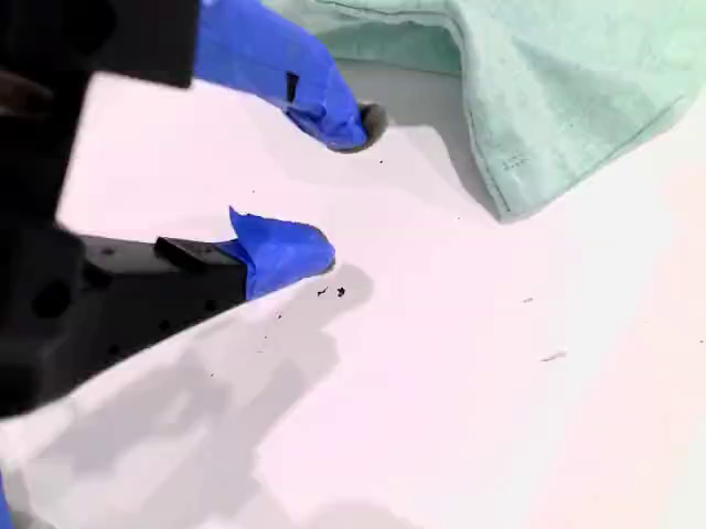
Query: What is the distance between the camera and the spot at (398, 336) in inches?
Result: Maybe 6.9 in.
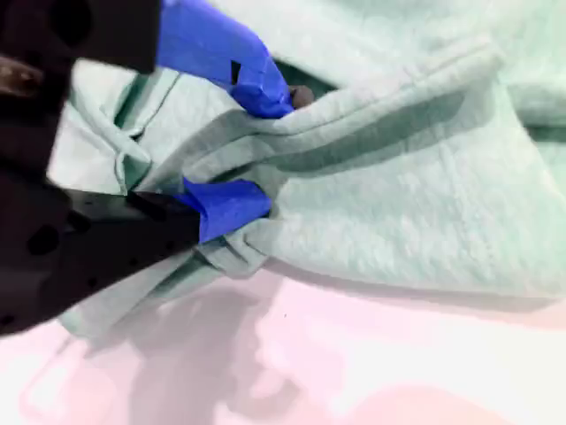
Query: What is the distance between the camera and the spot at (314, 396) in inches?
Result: Maybe 5.2 in.
